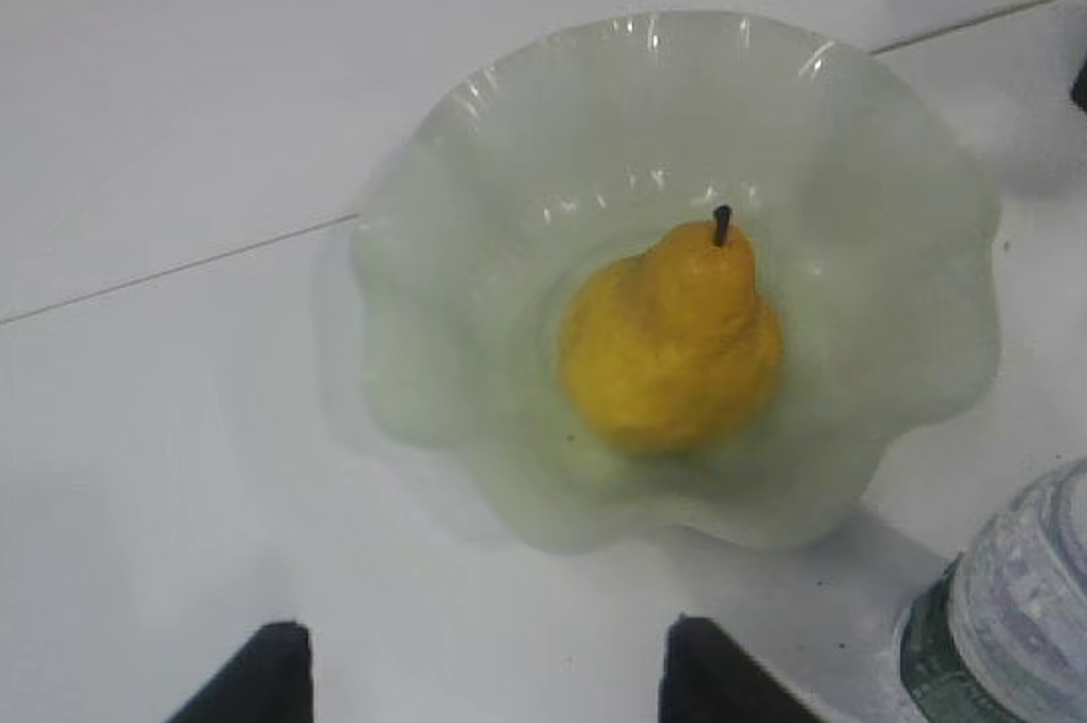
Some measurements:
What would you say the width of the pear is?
Close to 7.4 centimeters.
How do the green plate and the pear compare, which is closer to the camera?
The pear, it seems.
